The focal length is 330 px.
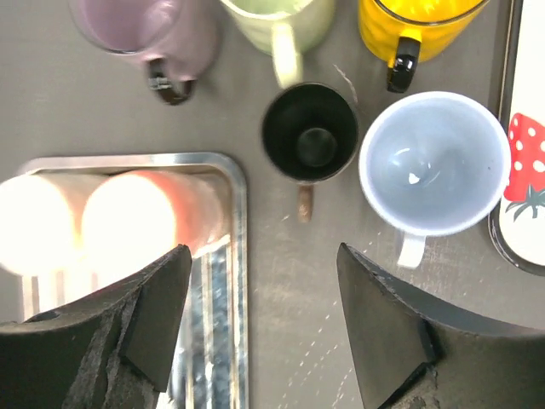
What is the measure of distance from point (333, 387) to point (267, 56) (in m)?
0.32

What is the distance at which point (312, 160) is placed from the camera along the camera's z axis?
1.002ft

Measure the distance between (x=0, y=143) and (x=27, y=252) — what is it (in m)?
0.18

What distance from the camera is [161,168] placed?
33.0cm

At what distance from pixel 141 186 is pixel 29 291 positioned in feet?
0.79

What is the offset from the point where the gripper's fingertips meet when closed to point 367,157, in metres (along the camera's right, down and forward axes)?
(0.064, -0.052, 0.061)

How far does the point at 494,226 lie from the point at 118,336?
0.967ft

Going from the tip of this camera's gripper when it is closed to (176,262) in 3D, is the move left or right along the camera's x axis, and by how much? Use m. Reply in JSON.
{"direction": "left", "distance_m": 0.032}

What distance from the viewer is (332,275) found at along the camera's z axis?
0.31 metres

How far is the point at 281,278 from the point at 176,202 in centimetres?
13.0

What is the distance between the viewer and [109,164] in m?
0.34

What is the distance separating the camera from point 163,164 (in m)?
0.33

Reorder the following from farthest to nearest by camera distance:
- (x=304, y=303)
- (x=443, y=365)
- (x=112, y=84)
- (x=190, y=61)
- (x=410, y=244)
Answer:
1. (x=112, y=84)
2. (x=304, y=303)
3. (x=190, y=61)
4. (x=410, y=244)
5. (x=443, y=365)

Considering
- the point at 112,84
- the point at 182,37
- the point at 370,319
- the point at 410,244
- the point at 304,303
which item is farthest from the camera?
the point at 112,84

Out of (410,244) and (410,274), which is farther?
(410,274)

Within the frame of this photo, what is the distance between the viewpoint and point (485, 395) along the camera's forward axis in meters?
0.05

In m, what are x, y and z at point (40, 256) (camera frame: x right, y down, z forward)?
(-0.187, 0.039, 0.266)

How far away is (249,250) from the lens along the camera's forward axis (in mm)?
325

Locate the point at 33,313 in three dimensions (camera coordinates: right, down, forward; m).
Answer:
(-0.267, 0.118, 0.369)

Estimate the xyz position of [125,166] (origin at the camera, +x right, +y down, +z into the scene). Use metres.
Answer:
(-0.147, -0.041, 0.334)

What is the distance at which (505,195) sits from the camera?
0.27 meters

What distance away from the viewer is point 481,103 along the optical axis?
280 millimetres

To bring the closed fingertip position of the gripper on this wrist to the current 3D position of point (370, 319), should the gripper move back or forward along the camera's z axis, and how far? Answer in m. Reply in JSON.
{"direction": "back", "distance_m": 0.048}

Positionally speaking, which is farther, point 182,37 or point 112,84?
point 112,84

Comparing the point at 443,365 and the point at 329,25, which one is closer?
the point at 443,365

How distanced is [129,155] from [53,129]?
102mm

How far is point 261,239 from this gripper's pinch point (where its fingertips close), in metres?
0.17
